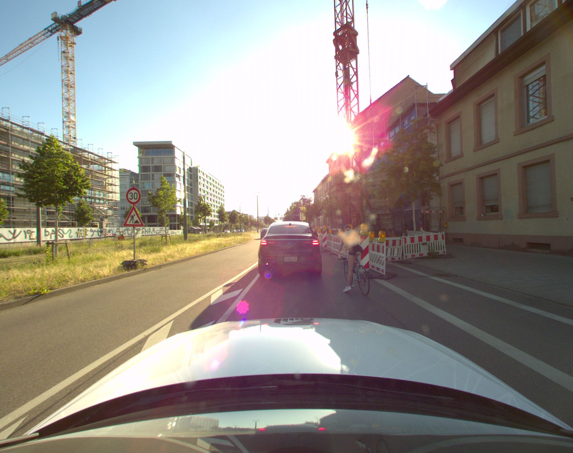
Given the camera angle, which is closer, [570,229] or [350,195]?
[570,229]

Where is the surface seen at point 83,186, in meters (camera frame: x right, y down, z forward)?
(-9.50, -1.86, 11.66)

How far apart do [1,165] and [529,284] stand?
210 ft

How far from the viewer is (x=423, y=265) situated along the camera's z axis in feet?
30.4

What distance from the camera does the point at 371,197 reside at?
55.0ft

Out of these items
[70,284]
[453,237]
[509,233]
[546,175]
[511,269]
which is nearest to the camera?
[70,284]

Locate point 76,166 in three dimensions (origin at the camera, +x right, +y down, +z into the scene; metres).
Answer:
(-9.31, -2.65, 11.09)

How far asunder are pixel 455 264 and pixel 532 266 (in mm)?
2026

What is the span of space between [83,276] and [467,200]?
17.1 meters

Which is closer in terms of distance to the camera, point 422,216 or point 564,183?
point 564,183

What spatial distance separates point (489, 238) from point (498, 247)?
624mm

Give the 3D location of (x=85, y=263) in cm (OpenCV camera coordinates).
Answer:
(-862, 157, 1075)

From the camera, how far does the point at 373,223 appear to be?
15.2m

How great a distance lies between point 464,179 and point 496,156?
2.18 m

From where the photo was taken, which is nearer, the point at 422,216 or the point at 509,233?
the point at 509,233

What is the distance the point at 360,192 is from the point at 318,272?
8.81 meters

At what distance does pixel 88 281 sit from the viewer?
676 cm

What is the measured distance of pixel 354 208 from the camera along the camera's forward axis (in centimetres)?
1669

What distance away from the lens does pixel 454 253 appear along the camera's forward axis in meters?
11.1

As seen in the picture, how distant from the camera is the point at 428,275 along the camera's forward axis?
7471 mm

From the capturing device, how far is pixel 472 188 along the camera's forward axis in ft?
42.3

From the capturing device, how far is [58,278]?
692cm

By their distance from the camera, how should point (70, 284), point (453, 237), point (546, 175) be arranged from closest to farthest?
point (70, 284), point (546, 175), point (453, 237)
